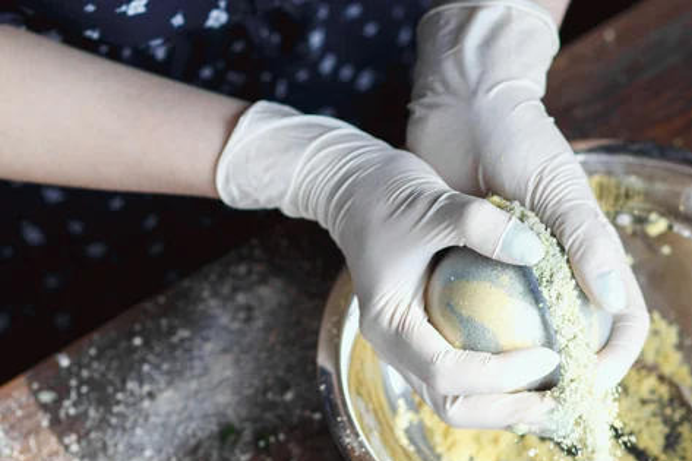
Q: Depth to the white latex glove at column 389, row 249, please. Report lengths in millimetres. Just the number.
A: 580
Q: What's the depth to the spot at column 405, row 242, in millimetres? Just the number.
A: 577
Q: Is the spot at column 255, row 349 located more distant from the camera compared to the spot at column 445, row 306? Return a boolean.
A: true
Q: Is the gap between the camera and the spot at column 542, row 265 smaller than 200 millimetres? Return a boolean.
A: false
